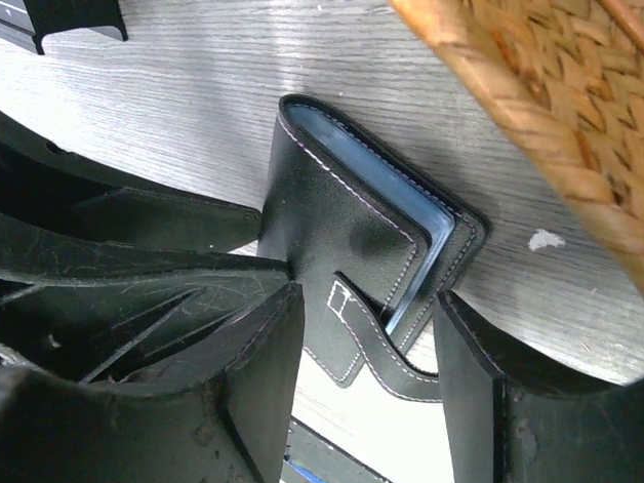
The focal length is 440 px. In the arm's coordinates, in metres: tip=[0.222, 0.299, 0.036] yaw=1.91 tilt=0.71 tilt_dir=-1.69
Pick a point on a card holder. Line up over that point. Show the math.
Card holder: pixel (375, 236)
Spot straight below the gripper: (379, 288)
Error right in the picture ≈ -0.003 m
Error up in the picture ≈ 0.018 m
Picture right, in the arm's axes = (cos(yaw), sin(yaw)) = (cos(1.91), sin(1.91)) = (-0.333, 0.943)
Picture up, in the arm's axes = (-sin(yaw), cos(yaw)) = (-0.943, -0.333)
Move = error right · picture right + error up · picture up = -0.003 · (-0.333, 0.943) + 0.018 · (-0.943, -0.333) = (-0.016, -0.009) m
New position = tip + move = (0.222, 0.299) + (-0.016, -0.009) = (0.206, 0.290) m
Length of the move = √((-0.016)² + (-0.009)²) = 0.018 m
Already lined up (within 0.02 m)? 0.018 < 0.02, so yes
